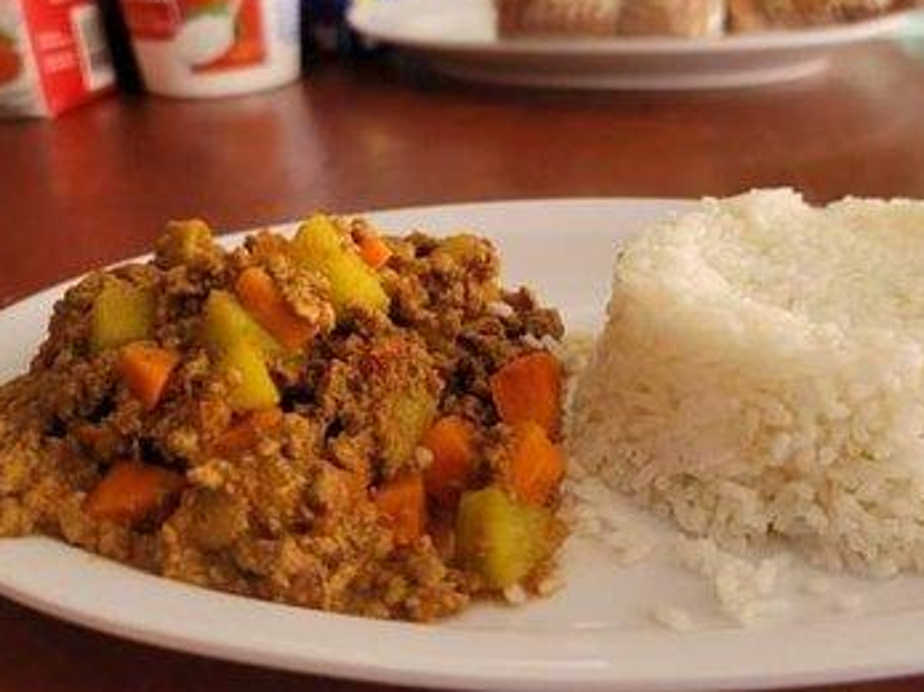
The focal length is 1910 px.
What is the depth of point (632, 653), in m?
0.415
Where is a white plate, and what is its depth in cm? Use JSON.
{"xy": [592, 57], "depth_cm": 75.1}
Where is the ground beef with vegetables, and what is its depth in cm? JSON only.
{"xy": [291, 419], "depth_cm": 46.3}
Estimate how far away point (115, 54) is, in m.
0.800
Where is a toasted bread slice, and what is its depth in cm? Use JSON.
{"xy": [608, 1], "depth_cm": 76.6}
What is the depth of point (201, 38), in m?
0.771
